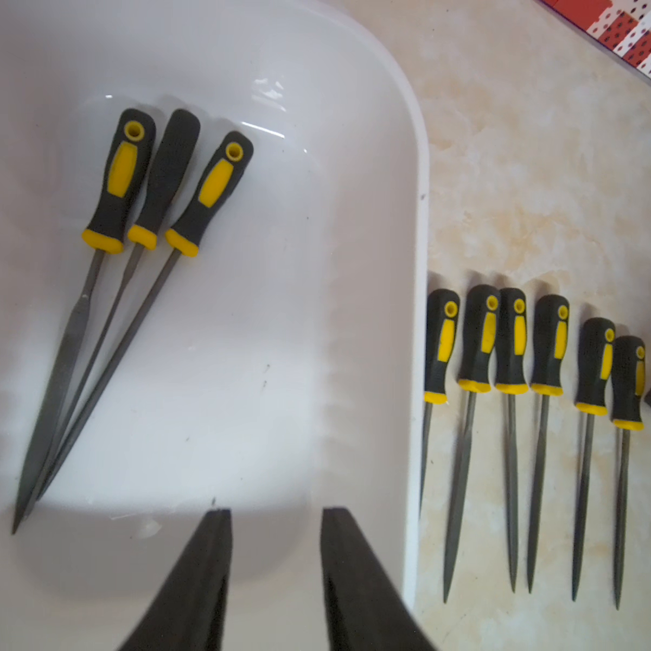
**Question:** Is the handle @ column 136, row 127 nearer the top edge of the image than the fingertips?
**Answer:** yes

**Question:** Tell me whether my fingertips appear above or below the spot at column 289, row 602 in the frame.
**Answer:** above

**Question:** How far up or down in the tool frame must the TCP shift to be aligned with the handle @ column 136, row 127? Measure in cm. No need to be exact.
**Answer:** up 9 cm

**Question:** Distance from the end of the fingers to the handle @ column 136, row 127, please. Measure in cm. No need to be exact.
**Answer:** ~16 cm

